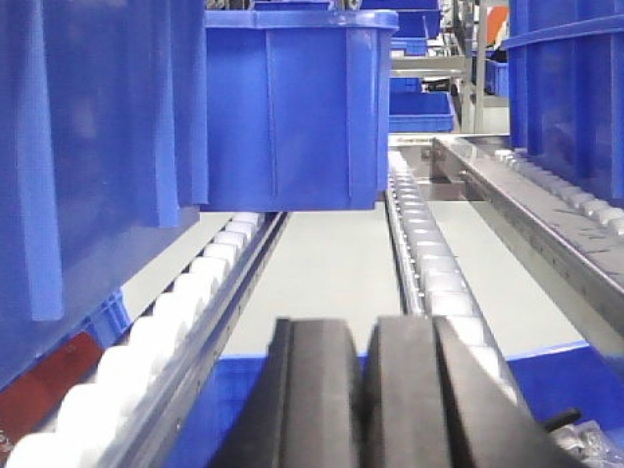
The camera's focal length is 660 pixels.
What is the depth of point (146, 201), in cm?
35.4
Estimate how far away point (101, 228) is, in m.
0.309
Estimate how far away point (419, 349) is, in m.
0.100
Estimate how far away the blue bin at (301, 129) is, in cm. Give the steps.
Actual span ≈ 16.8 cm
Endpoints: (301, 12), (301, 209)
Apparent span = 209 − 12 = 197 px
Distance = focal length × actual span ÷ apparent span = 660 × 16.8 ÷ 197 = 56.3 cm
